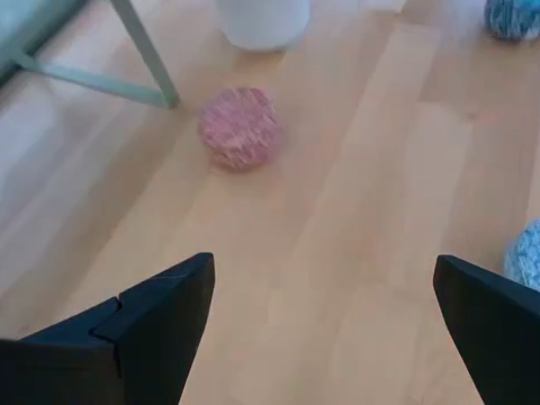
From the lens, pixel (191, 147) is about 328 millimetres away.
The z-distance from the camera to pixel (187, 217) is 292 millimetres.
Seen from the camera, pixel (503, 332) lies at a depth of 74 millimetres.
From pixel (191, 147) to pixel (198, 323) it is 251 millimetres.
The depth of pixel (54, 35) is 456 millimetres.
